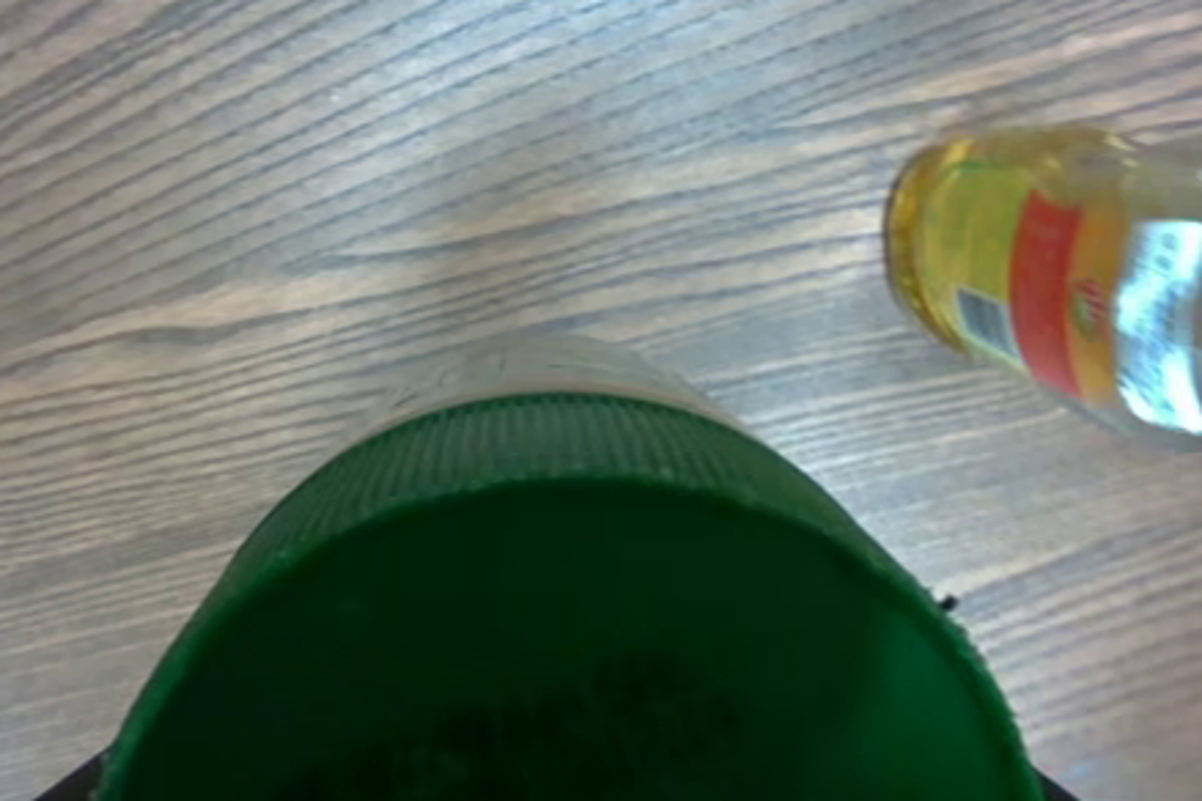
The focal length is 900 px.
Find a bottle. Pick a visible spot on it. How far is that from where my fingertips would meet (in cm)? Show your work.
Where the fingertips would meet: at (553, 737), depth ≈ 9.5 cm
Bottle: at (1178, 278), depth ≈ 14.8 cm
Forward = object depth - fingertip depth = 14.8 - 9.5 = 5.3 cm
Right of the fingertips ≈ 10.4 cm
Down from the fingertips ≈ -5.8 cm
Distance = √(forward² + right² + down²) = √(5.3² + 10.4² + (-5.8)²) = 13.0 cm
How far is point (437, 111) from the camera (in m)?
0.26
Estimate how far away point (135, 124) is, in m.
0.26
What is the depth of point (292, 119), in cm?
26.3
